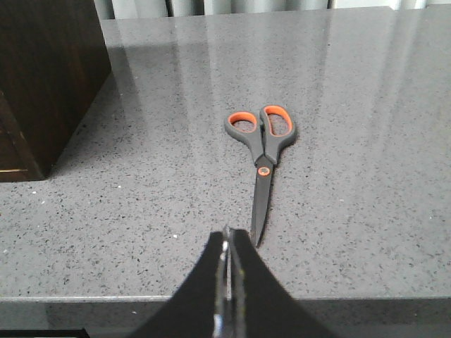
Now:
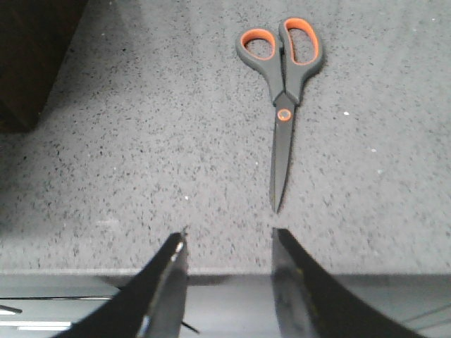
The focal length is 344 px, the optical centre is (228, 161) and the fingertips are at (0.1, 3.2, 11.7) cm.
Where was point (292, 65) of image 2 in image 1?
[271, 137]
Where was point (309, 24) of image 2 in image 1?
[285, 110]
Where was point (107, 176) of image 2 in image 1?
[104, 218]
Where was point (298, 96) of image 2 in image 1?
[276, 159]
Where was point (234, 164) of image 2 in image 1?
[219, 209]
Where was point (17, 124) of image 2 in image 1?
[33, 170]
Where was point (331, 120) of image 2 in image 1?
[304, 177]
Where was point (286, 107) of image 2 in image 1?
[266, 166]
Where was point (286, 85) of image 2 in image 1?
[265, 150]
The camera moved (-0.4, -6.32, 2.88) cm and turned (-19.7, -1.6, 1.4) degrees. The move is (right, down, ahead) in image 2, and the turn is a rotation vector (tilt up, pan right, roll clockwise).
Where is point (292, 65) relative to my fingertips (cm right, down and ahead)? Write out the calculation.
In image 1: (271, 137)
Lens distortion: small
Corrected for the turn = (271, 137) rotated by (19.7, 1.6, -1.4) degrees = (283, 8)
Shift in y = 8 - 65 = -57 px
Pixels from centre = 8 - 161 = -153 px
Depth = (focal length * move down - pixels from centre * move ahead) / shift = (344 * (-6.32) - (-153) * 2.88) / (-57) = (-2174.08 - (-440.64)) / (-57) = -1733.44 / (-57) = 30.4 cm
Right of the camera = (x - centre x) * depth / focal length = (292 - 228) * 30.4 / 344 = 5.7 cm
Down from the camera = (y - centre y) * depth / focal length = (65 - 161) * 30.4 / 344 = -8.5 cm
Offset = (right, down, depth) - fingertips = (5.7, -8.5, 30.4) - (0.1, 3.2, 11.7) = (5.6, -11.7, 18.7) cm
Is that point where the fingertips would close? no
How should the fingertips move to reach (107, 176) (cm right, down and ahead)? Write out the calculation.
In image 1: (104, 218)
Lens distortion: small
Corrected for the turn = (104, 218) rotated by (19.7, 1.6, -1.4) degrees = (115, 101)
Shift in y = 101 - 176 = -75 px
Pixels from centre = 101 - 161 = -60 px
Depth = (focal length * move down - pixels from centre * move ahead) / shift = (344 * (-6.32) - (-60) * 2.88) / (-75) = (-2174.08 - (-172.8)) / (-75) = -2001.28 / (-75) = 26.7 cm
Right of the camera = (x - centre x) * depth / focal length = (107 - 228) * 26.7 / 344 = -9.4 cm
Down from the camera = (y - centre y) * depth / focal length = (176 - 161) * 26.7 / 344 = 1.2 cm
Offset = (right, down, depth) - fingertips = (-9.4, 1.2, 26.7) - (0.1, 3.2, 11.7) = (-9.5, -2.0, 15.0) cm
Is that point where the fingertips would close? no
